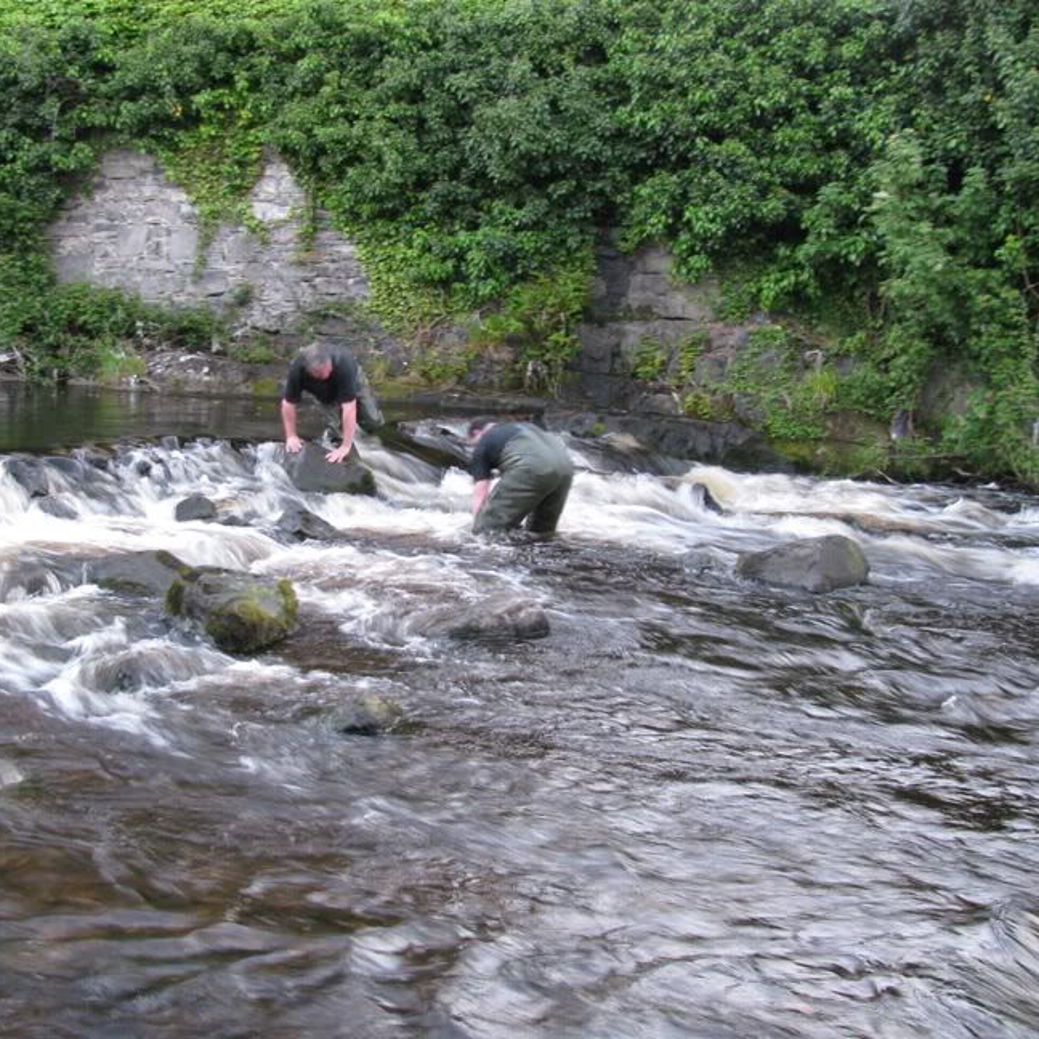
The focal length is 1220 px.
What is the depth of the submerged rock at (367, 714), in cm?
624.6
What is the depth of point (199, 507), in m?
11.297
